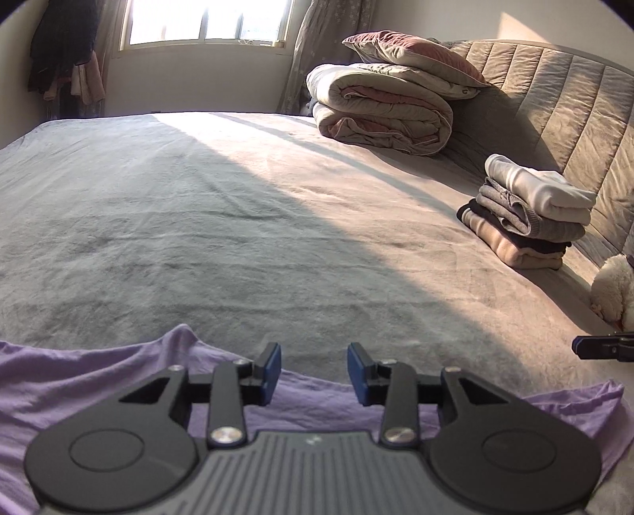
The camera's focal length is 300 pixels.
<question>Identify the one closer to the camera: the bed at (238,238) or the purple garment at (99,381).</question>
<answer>purple garment</answer>
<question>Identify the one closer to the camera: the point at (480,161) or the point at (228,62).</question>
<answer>point at (480,161)</answer>
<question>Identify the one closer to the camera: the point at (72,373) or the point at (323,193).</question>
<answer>point at (72,373)</answer>
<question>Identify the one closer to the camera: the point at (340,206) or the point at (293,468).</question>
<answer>point at (293,468)</answer>
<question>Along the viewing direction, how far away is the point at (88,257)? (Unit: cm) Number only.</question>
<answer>25.5</answer>
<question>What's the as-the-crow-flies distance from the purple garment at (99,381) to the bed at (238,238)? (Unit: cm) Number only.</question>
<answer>22.1</answer>
